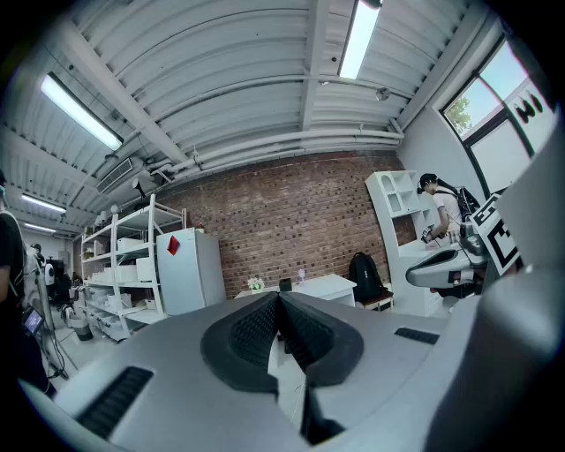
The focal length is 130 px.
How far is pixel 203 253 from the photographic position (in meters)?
1.256

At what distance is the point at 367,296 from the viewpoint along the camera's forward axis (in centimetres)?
130.1

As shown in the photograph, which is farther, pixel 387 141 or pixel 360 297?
pixel 387 141

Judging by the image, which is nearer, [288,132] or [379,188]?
[379,188]

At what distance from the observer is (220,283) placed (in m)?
1.476

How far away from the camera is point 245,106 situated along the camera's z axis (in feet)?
4.316

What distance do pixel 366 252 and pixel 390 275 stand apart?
545 millimetres

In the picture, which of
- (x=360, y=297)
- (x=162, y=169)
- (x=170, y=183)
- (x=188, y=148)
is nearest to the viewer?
(x=360, y=297)

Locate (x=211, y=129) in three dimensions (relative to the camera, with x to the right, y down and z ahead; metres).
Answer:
(-0.969, -1.365, 1.497)

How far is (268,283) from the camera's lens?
1652 millimetres

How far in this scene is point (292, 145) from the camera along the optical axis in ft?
5.587

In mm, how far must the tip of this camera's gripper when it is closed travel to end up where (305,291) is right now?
1268

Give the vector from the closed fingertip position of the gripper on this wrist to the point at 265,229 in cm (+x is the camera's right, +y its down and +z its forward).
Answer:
(-22.1, -3.1, 166.3)

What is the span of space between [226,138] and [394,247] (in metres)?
2.867

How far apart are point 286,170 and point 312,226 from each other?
0.924 metres

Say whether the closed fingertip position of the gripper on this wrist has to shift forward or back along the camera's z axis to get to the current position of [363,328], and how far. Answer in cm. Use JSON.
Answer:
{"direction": "back", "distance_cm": 6.2}

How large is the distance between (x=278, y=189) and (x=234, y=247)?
1017 millimetres

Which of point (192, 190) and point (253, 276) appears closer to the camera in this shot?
point (253, 276)

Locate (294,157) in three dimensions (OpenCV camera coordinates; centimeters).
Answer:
(20.9, -110.9, 198.1)

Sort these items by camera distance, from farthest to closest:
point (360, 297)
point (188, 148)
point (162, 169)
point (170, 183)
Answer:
point (170, 183) → point (188, 148) → point (162, 169) → point (360, 297)

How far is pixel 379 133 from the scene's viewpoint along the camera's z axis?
1.614 meters

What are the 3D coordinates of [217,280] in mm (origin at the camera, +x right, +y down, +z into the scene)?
(-747, 623, 1433)

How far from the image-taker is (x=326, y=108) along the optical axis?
1505 mm

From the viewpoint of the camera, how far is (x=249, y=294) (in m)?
1.448

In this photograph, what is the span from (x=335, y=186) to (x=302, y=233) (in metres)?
0.883

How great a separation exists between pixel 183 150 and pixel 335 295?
9.143 ft

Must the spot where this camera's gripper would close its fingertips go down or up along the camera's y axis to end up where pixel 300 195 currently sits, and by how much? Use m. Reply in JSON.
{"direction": "up", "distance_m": 0.506}
